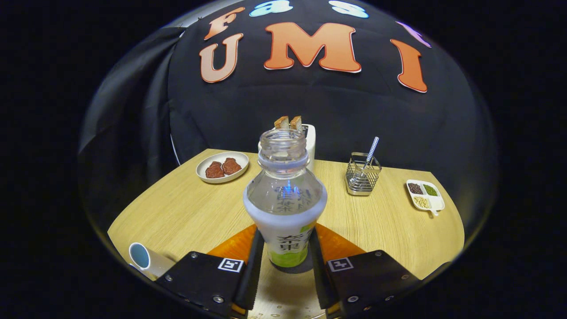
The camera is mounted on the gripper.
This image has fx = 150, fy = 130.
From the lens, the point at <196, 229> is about 9.7 inches away.
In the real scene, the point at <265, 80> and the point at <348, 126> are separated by 14.9 inches, point to point.
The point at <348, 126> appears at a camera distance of 18.9 inches.
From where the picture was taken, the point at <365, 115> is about 17.2 inches away.
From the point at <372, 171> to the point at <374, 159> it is 2.4 inches.
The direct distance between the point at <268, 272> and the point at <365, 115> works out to 22.6 inches.
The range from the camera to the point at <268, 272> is 6.9 inches.
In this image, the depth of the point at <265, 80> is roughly 18.6 inches.
